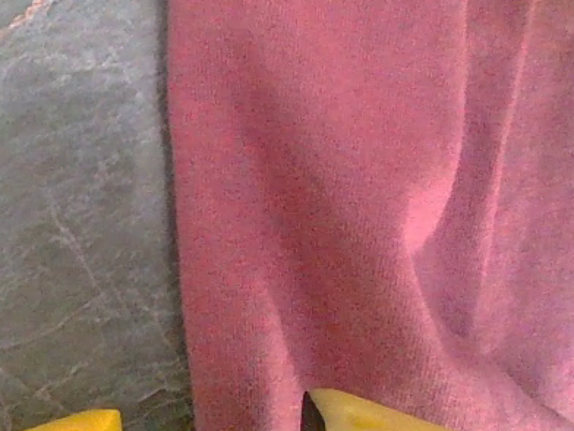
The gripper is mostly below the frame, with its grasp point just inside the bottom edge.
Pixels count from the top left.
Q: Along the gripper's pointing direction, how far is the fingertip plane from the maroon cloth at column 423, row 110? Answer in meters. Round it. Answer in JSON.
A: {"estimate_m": 0.04}
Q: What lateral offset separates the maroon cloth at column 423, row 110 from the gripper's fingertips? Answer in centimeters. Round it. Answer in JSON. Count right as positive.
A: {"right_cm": 4}
